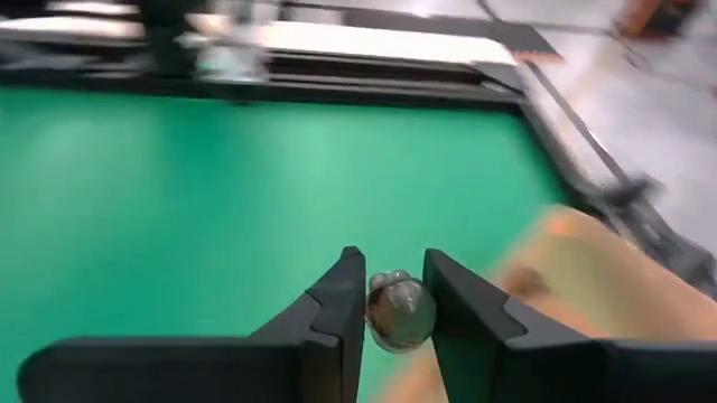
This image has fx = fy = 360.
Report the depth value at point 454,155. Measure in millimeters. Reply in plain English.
367 mm or so.
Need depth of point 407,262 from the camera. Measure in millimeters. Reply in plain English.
Somewhere near 282 mm.
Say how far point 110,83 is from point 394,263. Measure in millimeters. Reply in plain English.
About 310 mm apart.
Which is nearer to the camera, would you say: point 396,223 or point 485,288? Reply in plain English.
Point 485,288 is in front.
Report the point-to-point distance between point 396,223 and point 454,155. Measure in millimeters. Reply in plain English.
About 112 mm apart.
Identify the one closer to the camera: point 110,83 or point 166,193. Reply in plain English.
point 166,193
